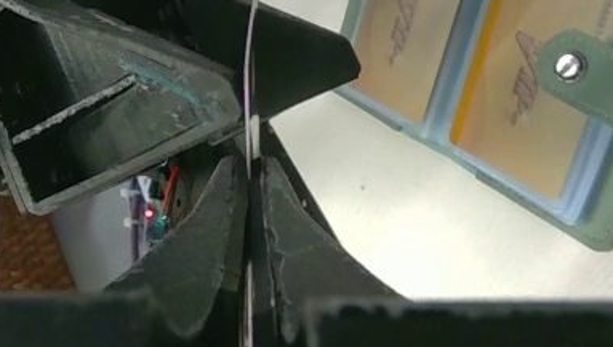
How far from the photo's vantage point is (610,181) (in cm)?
23.2

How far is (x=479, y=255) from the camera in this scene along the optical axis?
0.283 meters

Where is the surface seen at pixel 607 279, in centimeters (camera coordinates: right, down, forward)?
(9.8, 3.4, 24.0)

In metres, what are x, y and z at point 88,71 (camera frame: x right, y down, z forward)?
(-0.064, -0.030, 0.197)

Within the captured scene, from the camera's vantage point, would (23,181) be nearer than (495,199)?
Yes

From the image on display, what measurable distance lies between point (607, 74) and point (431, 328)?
19.8cm

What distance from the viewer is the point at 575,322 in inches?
1.38

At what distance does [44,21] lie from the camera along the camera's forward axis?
190mm

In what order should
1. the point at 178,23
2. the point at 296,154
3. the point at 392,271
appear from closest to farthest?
1. the point at 178,23
2. the point at 392,271
3. the point at 296,154

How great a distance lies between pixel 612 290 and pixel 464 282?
62mm

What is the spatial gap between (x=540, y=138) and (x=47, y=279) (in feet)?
1.803

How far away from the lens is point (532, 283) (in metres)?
0.263

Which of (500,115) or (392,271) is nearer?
(500,115)

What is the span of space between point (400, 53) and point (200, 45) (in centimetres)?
9.7

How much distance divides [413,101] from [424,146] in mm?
21

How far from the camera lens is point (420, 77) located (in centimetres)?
29.3

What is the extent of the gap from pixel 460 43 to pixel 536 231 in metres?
0.076

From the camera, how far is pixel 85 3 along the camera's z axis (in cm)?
24.0

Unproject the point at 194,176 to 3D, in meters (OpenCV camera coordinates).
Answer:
(-0.076, 0.001, 0.462)

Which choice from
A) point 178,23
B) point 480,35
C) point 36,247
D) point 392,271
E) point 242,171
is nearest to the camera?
point 242,171

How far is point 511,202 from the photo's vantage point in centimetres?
26.9

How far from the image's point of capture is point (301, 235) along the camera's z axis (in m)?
0.099

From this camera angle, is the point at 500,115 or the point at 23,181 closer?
the point at 23,181
